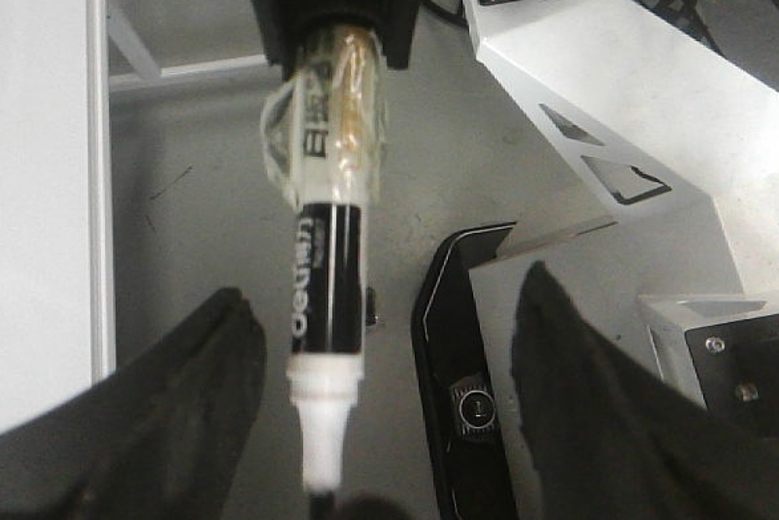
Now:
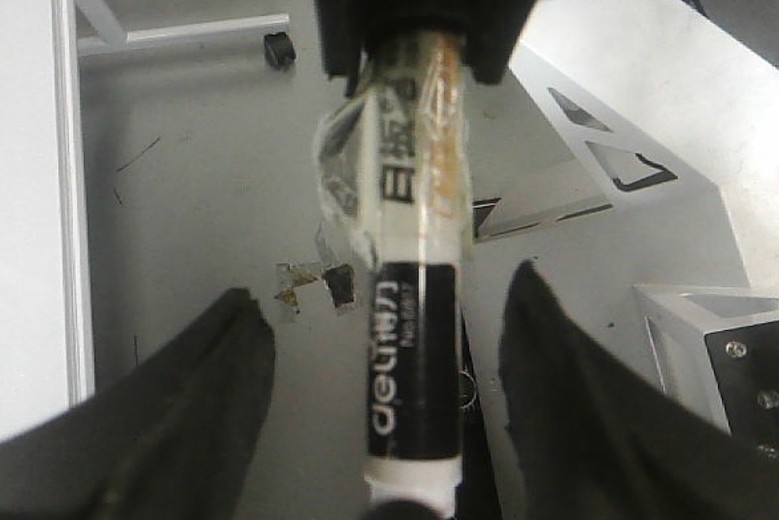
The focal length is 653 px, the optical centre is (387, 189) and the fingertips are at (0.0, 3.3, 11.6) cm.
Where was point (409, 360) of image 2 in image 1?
[320, 280]
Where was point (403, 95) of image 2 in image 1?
[321, 74]
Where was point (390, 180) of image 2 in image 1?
[309, 140]
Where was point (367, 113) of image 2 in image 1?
[296, 91]
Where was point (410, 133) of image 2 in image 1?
[325, 103]
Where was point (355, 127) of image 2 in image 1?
[289, 103]
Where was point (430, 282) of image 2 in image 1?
[339, 219]
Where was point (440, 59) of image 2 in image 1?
[352, 46]
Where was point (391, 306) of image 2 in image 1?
[307, 237]
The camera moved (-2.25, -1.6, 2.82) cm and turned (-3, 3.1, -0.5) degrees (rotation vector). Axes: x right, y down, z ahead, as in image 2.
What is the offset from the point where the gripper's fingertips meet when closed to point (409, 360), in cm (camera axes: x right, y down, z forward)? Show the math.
Same point in image 1: (320, 280)
Lens distortion: small
With the camera's turn undone = (320, 280) rotated by (3, -3.1, 0.5) degrees = (284, 245)
Shift in x = 284 - 409 = -125 px
Pixels from centre = 284 - 387 = -103 px
Depth = (focal length · move right - pixels from centre · move ahead) / shift = (653 · (-2.25) - (-103) · 2.82) / (-125) = (-1469.25 - (-290.46)) / (-125) = -1178.79 / (-125) = 9.4 cm
Right of the camera = (x - centre x) · depth / focal length = (409 - 387) · 9.4 / 653 = 0.3 cm
Down from the camera = (y - centre y) · depth / focal length = (360 - 189) · 9.4 / 653 = 2.5 cm
From the fingertips = (right, down, depth) - fingertips = (0.3, 2.5, 9.4) - (0.0, 3.3, 11.6) = (0.3, -0.8, -2.2) cm
Would the fingertips close on that exact spot? maybe
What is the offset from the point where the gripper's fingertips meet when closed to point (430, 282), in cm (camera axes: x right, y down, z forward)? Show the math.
Same point in image 1: (339, 219)
Lens distortion: small
With the camera's turn undone = (339, 219) rotated by (3, -3.1, 0.5) degrees = (303, 184)
Shift in x = 303 - 430 = -127 px
Pixels from centre = 303 - 387 = -84 px
Depth = (focal length · move right - pixels from centre · move ahead) / shift = (653 · (-2.25) - (-84) · 2.82) / (-127) = (-1469.25 - (-236.88)) / (-127) = -1232.37 / (-127) = 9.7 cm
Right of the camera = (x - centre x) · depth / focal length = (430 - 387) · 9.7 / 653 = 0.6 cm
Down from the camera = (y - centre y) · depth / focal length = (282 - 189) · 9.7 / 653 = 1.4 cm
From the fingertips = (right, down, depth) - fingertips = (0.6, 1.4, 9.7) - (0.0, 3.3, 11.6) = (0.6, -1.9, -1.9) cm
Would the fingertips close on that exact spot? no
